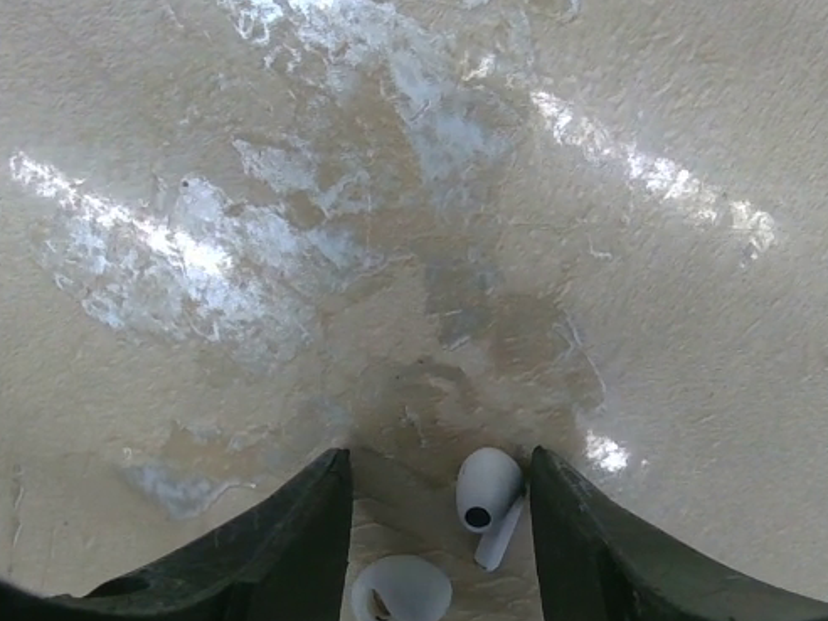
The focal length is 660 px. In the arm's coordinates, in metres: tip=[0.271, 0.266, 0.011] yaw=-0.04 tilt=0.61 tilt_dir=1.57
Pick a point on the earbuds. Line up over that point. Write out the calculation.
Earbuds: at (488, 492)
Where the gripper would land: (439, 460)
Offset right in the image ≈ 0.010 m
Offset up in the image ≈ -0.005 m
Image right, in the arm's axes = (cos(yaw), sin(yaw)) = (cos(-0.04), sin(-0.04)) = (0.999, -0.040)
Image up, in the arm's axes = (-sin(yaw), cos(yaw)) = (0.040, 0.999)
Move = offset right × image right + offset up × image up = 0.010 × (0.999, -0.040) + (-0.005) × (0.040, 0.999) = (0.010, -0.005) m
Target = tip + move = (0.271, 0.266) + (0.010, -0.005) = (0.281, 0.261) m
Length of the move = √(0.010² + (-0.005)²) = 0.011 m
Lined up to begin with (within 0.02 m)? 0.011 < 0.02, so yes
